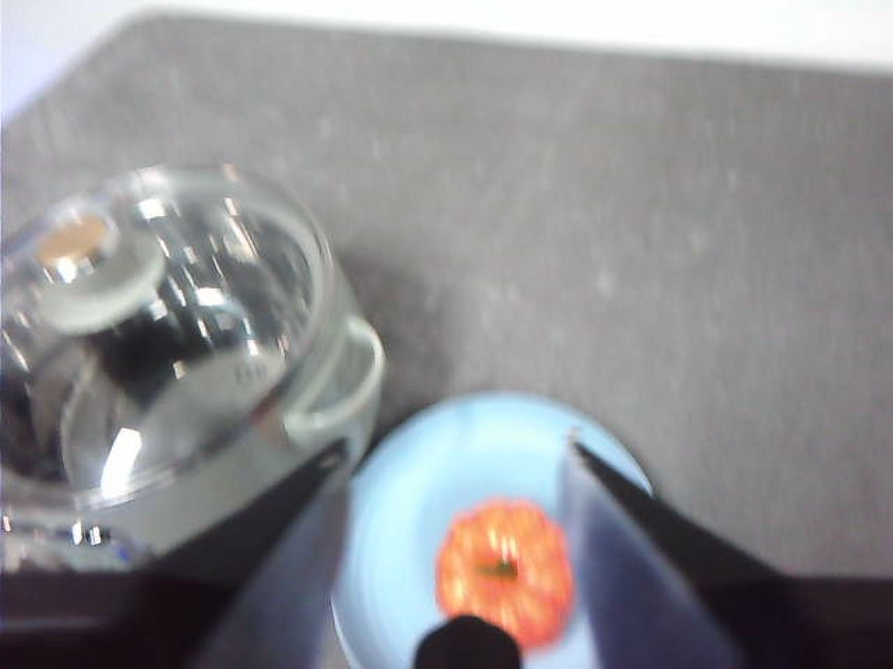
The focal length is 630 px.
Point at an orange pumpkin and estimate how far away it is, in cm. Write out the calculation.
Position in the image: (504, 567)
Edges: (446, 540), (572, 595)
Size in the image = sqrt((572 - 446)^2 + (595 - 540)^2) = 137 px
Real size ≈ 7.2 cm
Distance = focal length * real size / size in the image = 630 * 7.2 / 137 = 33.1 cm
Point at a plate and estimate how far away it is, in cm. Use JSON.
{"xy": [472, 449], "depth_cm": 43.2}
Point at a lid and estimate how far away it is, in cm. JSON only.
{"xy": [129, 397], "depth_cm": 44.9}
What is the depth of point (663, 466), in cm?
41.1
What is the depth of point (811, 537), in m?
0.373
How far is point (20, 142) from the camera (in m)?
0.757
